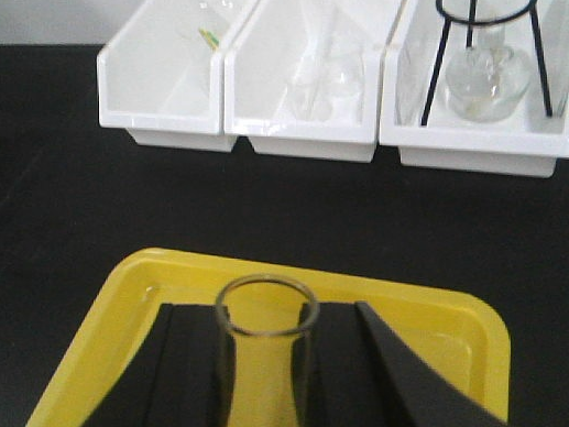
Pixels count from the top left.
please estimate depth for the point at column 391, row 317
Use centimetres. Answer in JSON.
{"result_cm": 42.3}
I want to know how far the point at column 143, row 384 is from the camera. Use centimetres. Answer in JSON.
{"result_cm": 8.8}
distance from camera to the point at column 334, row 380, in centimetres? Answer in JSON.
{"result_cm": 9.4}
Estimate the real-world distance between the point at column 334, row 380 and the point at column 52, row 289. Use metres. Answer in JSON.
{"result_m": 0.504}
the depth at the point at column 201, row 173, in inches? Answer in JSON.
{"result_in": 23.4}
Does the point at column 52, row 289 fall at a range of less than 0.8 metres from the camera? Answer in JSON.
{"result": true}
